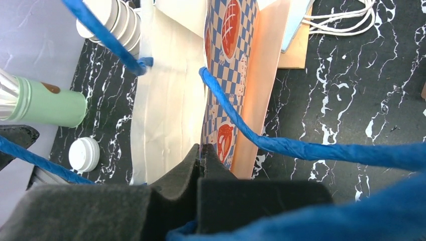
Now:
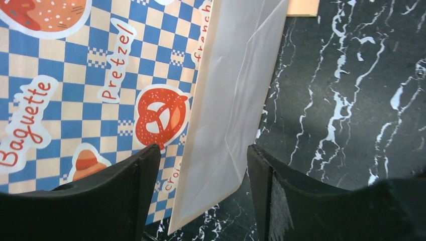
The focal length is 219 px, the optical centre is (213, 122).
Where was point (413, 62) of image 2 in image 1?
[378, 101]
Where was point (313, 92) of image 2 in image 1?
[305, 125]
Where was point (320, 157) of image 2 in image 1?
[314, 177]
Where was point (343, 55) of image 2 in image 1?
[326, 97]
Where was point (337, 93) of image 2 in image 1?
[324, 125]
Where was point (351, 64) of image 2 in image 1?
[333, 103]
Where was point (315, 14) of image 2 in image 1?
[303, 67]
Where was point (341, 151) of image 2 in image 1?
[331, 171]
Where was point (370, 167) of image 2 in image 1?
[355, 184]
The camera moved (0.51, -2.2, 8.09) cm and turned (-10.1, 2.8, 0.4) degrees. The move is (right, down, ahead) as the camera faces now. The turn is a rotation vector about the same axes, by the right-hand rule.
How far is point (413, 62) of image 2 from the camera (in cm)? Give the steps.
Same point in image 1: (378, 101)
Lens distortion: small
Corrected for the turn = (378, 101) rotated by (10.1, -2.8, -0.4) degrees = (367, 61)
Disparity in x = 367 - 413 = -46 px
Pixels from centre = 367 - 213 = 154 px
Depth = (focal length * move right - pixels from centre * move ahead) / disparity = (219 * 0.51 - 154 * 8.09) / (-46) = (111.69 - 1245.86) / (-46) = -1134.17 / (-46) = 24.7 cm
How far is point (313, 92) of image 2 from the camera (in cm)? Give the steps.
Same point in image 1: (305, 125)
Lens distortion: small
Corrected for the turn = (305, 125) rotated by (10.1, -2.8, -0.4) degrees = (294, 86)
Disparity in x = 294 - 313 = -19 px
Pixels from centre = 294 - 213 = 81 px
Depth = (focal length * move right - pixels from centre * move ahead) / disparity = (219 * 0.51 - 81 * 8.09) / (-19) = (111.69 - 655.29) / (-19) = -543.6 / (-19) = 28.6 cm
